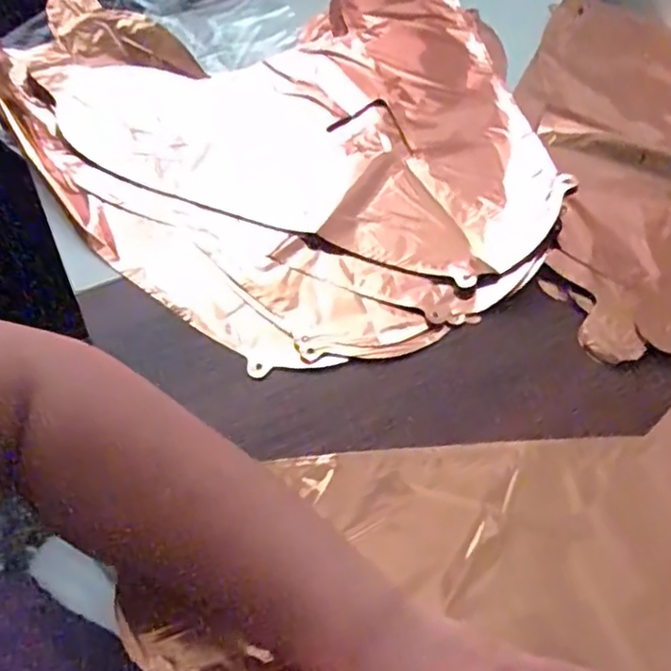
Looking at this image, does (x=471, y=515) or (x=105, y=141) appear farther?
(x=105, y=141)

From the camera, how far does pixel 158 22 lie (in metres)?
0.537

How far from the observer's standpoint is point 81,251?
0.439m

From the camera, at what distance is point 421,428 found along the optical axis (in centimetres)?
38.4

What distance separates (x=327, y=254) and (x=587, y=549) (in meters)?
0.249

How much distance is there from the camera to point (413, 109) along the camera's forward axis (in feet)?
1.775

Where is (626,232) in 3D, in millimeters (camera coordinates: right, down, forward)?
(214, -76, 465)

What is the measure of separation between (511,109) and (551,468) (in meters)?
0.319

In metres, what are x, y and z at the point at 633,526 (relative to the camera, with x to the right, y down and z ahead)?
(0.168, 0.107, 0.360)

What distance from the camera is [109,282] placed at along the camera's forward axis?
17.19 inches

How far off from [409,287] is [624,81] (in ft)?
0.993

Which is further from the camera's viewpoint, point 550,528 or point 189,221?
point 189,221

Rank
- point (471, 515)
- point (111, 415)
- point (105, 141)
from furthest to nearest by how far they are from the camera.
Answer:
1. point (105, 141)
2. point (471, 515)
3. point (111, 415)

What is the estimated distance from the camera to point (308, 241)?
1.499 ft

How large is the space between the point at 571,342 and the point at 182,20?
45.0 centimetres

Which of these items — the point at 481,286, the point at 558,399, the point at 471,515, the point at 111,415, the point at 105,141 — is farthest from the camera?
the point at 105,141

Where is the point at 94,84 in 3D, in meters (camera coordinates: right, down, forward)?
(-0.193, -0.202, 0.513)

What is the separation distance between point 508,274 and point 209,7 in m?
0.385

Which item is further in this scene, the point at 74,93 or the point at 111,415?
the point at 74,93

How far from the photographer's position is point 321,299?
1.415 ft

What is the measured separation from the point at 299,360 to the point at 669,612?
249 millimetres

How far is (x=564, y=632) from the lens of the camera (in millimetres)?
328

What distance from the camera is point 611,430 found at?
39.2 cm
